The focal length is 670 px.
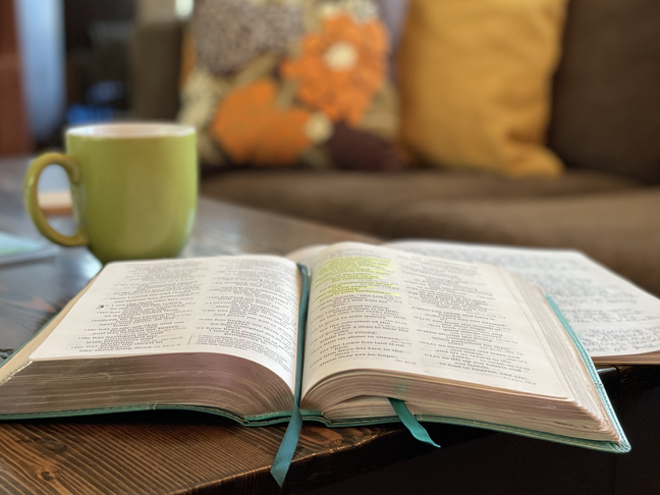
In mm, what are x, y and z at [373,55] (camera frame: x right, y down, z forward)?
(105, -464, 1624)

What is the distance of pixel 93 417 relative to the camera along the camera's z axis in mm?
419

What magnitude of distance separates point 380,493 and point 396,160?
128 centimetres

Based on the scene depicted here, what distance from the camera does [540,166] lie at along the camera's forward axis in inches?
63.6

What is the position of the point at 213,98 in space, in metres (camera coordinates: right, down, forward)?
(-0.29, -0.37, 1.66)

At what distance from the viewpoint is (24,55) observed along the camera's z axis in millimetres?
2802

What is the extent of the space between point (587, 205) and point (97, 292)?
3.27ft

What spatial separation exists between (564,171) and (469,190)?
1.13ft

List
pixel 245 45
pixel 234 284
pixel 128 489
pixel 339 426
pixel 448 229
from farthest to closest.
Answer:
1. pixel 245 45
2. pixel 448 229
3. pixel 234 284
4. pixel 339 426
5. pixel 128 489

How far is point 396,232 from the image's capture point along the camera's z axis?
125 cm

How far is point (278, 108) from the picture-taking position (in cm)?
162

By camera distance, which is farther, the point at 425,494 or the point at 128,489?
the point at 425,494

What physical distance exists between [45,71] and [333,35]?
183 cm

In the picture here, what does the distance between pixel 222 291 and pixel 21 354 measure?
0.14 metres

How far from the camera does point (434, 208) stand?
1.25 m

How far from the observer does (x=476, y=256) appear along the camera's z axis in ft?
2.23

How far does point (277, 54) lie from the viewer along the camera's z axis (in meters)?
1.62

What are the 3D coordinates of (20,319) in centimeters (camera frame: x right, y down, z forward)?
(-26, 6, 58)

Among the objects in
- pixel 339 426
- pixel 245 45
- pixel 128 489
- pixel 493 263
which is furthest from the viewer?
pixel 245 45

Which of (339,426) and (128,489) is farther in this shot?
(339,426)

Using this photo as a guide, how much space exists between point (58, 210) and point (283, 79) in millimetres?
773

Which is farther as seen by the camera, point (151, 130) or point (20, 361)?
point (151, 130)

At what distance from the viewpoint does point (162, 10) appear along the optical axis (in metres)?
4.27
